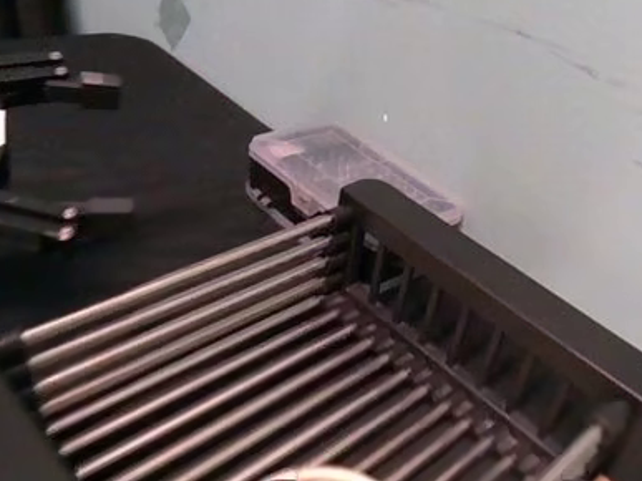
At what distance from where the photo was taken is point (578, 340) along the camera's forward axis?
30.5 cm

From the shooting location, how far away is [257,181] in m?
0.527

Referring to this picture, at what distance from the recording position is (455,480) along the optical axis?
32.4 centimetres

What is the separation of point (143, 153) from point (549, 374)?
406 mm

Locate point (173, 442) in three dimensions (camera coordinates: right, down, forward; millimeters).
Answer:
(-75, 103, 338)

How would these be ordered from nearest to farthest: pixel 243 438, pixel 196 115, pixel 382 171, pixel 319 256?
pixel 243 438 < pixel 319 256 < pixel 382 171 < pixel 196 115

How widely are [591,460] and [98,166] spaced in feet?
1.470

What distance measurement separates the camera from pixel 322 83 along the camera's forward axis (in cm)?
57.8

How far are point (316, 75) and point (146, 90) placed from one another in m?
0.208

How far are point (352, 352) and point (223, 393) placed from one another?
8.1 cm

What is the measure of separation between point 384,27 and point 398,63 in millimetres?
29

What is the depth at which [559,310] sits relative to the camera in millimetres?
322

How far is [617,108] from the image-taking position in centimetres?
35.7

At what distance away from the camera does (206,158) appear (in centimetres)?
60.0

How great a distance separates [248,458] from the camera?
33.6 cm

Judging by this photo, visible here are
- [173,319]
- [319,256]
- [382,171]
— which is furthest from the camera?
[382,171]

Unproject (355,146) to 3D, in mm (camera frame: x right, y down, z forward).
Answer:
(29, -74, 529)

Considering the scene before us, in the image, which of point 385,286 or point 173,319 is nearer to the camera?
point 173,319

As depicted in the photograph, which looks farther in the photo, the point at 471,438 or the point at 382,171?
the point at 382,171

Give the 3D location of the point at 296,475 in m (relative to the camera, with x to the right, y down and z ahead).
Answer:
(-0.012, 0.110, 0.300)

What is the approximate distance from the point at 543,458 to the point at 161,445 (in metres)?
0.201

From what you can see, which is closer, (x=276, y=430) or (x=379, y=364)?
(x=276, y=430)

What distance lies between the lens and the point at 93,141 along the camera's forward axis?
60.4 centimetres
